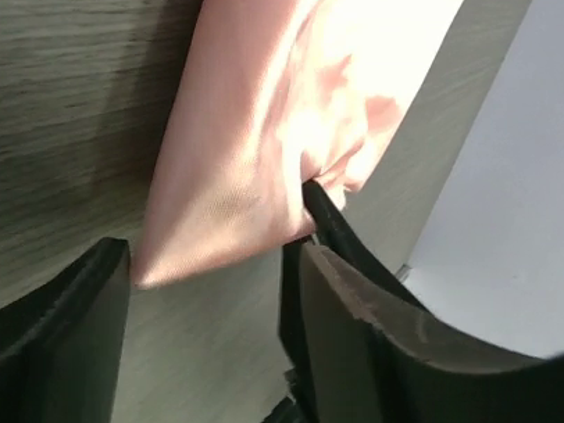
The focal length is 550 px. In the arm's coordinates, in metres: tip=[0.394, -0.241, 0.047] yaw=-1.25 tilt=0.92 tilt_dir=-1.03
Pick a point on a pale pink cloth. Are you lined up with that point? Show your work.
Pale pink cloth: pixel (339, 27)
Going straight down, the gripper lands at: (170, 224)
Gap right in the picture ≈ 0.101 m
Gap up in the picture ≈ 0.022 m
Picture right, in the arm's axes = (cos(yaw), sin(yaw)) = (cos(-1.25), sin(-1.25)) = (0.315, -0.949)
Picture up, in the arm's axes = (-sin(yaw), cos(yaw)) = (0.949, 0.315)
Move = gap right · picture right + gap up · picture up = 0.101 · (0.315, -0.949) + 0.022 · (0.949, 0.315) = (0.053, -0.089) m
New position = tip + move = (0.394, -0.241) + (0.053, -0.089) = (0.447, -0.330) m
Distance to move = √(0.053² + (-0.089)²) = 0.104 m
Lined up (within 0.02 m)? 0.104 ≥ 0.02, so no
